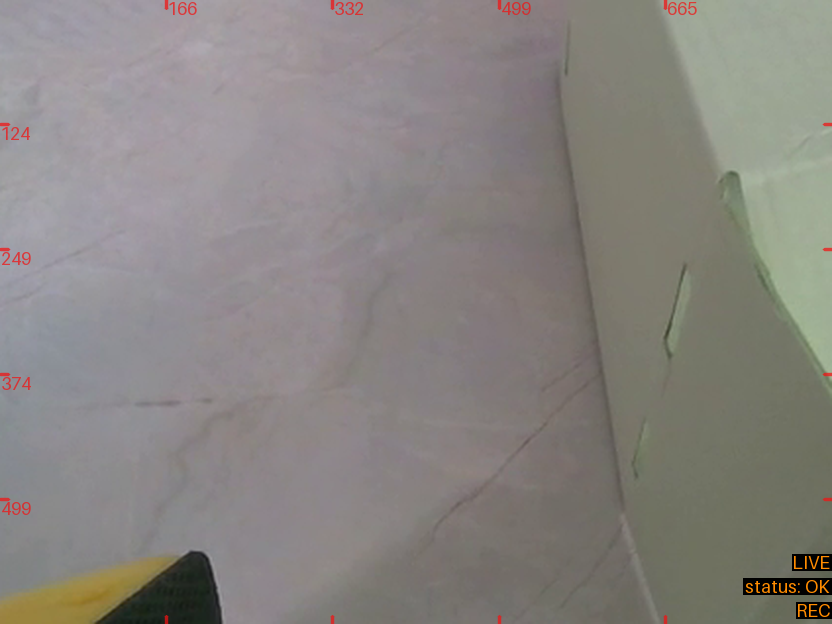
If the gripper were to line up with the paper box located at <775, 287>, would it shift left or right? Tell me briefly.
Right, that's it.
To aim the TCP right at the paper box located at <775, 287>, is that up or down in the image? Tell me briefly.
In the picture, up.
